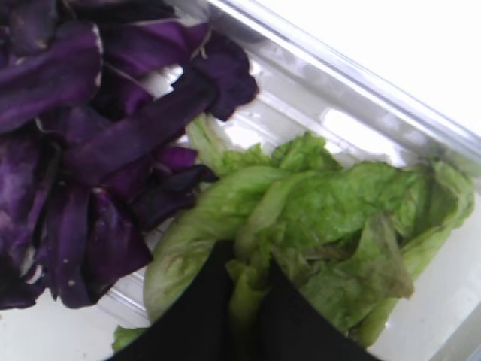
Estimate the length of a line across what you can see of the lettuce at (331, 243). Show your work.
Actual size ~ 8.5 cm
Opposite edges: (179, 219), (431, 260)
Apparent size = sqrt((431 - 179)**2 + (260 - 219)**2) = 255 px
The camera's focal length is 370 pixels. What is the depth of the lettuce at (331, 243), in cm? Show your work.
Depth = focal length * actual size / apparent size = 370 * 8.5 / 255 = 12.3 cm
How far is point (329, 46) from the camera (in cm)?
12.2
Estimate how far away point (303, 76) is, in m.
0.12
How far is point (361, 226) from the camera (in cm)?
11.5
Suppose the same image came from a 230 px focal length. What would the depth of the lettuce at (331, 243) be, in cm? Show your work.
Depth = focal length * actual size / apparent size = 230 * 8.5 / 255 = 7.7 cm
